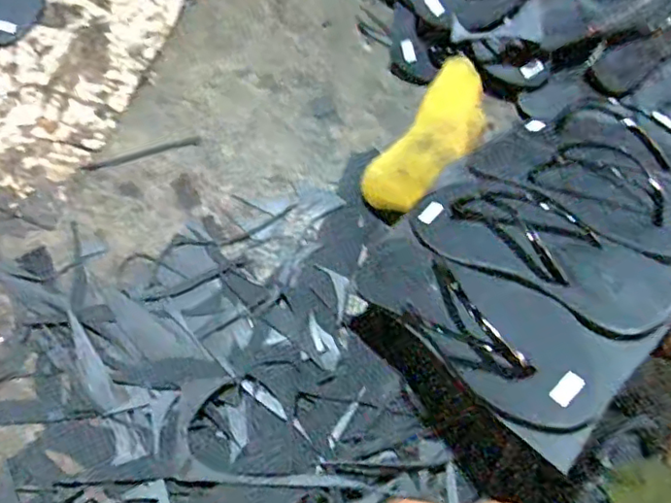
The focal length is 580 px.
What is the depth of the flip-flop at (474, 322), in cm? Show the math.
Edges: (369, 246), (605, 411)
Actual size: about 24.8 cm
Apparent size = sqrt((605 - 369)^2 + (411 - 246)^2) = 288 px
Depth = focal length * actual size / apparent size = 580 * 24.8 / 288 = 49.9 cm
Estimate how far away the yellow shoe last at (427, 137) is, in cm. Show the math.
Edges: (477, 71), (373, 209)
Actual size: about 21.0 cm
Apparent size = sqrt((477 - 373)^2 + (209 - 71)^2) = 173 px
Depth = focal length * actual size / apparent size = 580 * 21.0 / 173 = 70.4 cm
